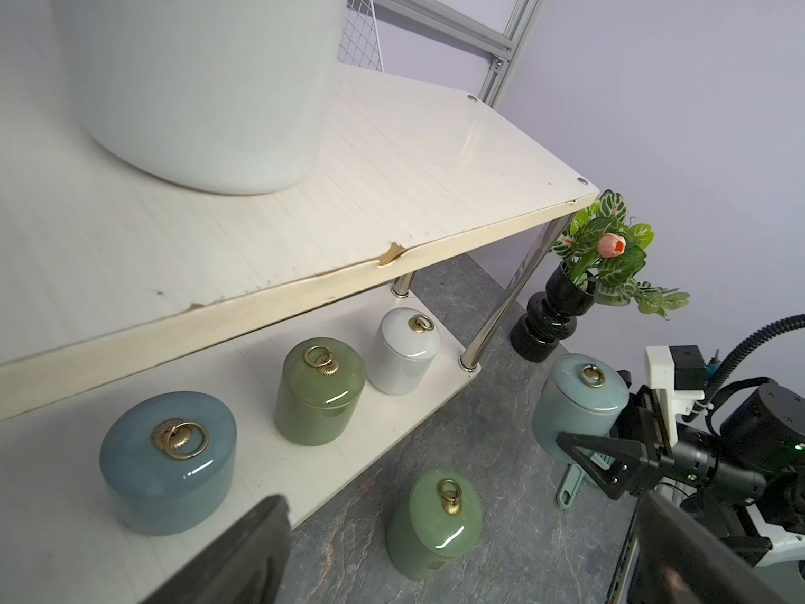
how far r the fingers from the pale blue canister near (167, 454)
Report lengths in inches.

9.4 inches

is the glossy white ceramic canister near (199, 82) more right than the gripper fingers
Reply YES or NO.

NO

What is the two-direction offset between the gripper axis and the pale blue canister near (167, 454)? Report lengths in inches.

left: 7.5 inches, down: 3.8 inches

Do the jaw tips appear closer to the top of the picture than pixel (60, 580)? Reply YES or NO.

YES

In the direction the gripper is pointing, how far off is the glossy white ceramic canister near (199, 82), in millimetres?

51 millimetres

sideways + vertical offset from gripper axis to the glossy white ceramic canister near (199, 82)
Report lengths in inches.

left: 2.8 inches, up: 3.8 inches

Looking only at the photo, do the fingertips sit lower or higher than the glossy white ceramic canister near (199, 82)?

lower

